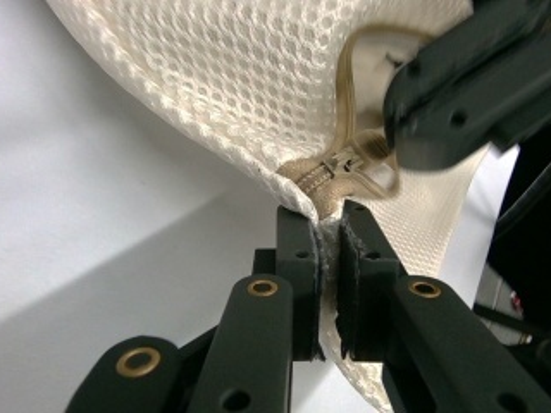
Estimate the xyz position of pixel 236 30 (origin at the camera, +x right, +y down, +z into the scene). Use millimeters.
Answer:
(-12, -55, 116)

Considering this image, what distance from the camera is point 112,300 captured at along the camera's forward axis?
0.106 meters

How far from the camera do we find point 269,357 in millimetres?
52

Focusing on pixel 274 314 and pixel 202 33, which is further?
pixel 202 33

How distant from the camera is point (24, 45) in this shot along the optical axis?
0.119 m

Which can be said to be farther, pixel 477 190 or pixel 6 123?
pixel 477 190

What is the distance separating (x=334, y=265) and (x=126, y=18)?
0.277ft

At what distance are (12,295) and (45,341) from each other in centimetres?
1.4

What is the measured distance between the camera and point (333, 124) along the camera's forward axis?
11.6cm

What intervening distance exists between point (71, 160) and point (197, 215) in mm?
42

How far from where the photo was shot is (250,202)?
14.5 cm

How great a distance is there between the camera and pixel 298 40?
0.383 ft

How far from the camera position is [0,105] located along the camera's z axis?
10.9cm

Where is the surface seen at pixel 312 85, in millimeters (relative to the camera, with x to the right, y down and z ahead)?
(11, -37, 113)

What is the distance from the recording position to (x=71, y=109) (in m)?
0.120

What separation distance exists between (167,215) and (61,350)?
0.158 feet

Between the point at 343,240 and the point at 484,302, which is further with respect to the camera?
the point at 484,302
